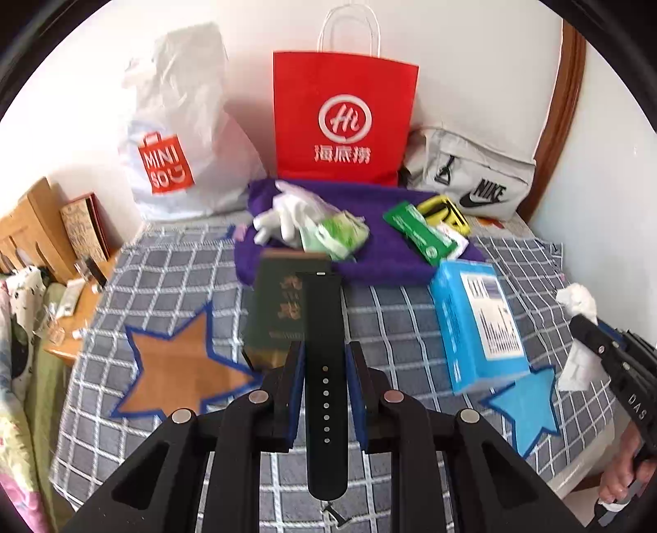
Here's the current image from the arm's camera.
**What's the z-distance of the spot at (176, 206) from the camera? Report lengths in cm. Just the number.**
36.5

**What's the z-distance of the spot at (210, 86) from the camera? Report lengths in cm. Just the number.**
24.5

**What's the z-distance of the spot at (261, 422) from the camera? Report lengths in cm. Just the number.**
6.8

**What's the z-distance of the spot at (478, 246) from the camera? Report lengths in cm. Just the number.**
41.2

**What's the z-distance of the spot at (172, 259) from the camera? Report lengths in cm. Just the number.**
33.3

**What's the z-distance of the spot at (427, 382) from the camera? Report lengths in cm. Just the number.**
24.4

